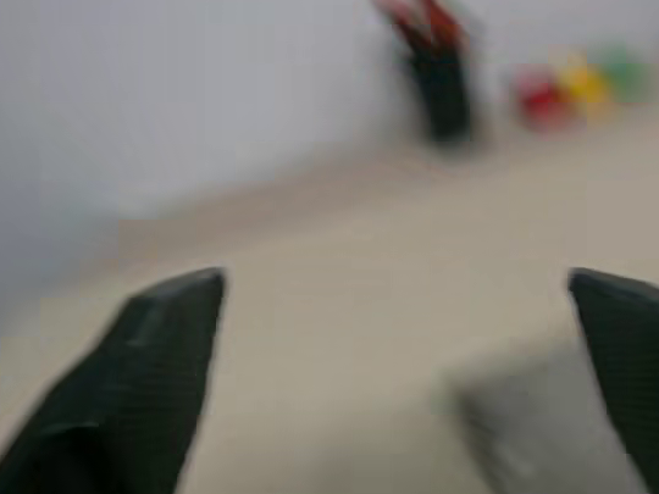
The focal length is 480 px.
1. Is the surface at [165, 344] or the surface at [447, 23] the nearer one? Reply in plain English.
The surface at [165, 344] sits closer.
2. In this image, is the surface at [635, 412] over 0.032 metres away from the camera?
yes
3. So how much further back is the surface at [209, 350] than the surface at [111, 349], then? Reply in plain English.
The surface at [209, 350] sits 0.029 metres further back.
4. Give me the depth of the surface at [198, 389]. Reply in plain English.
Roughly 0.087 metres from the viewpoint.
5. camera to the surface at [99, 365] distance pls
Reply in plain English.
Looks like 0.065 metres.
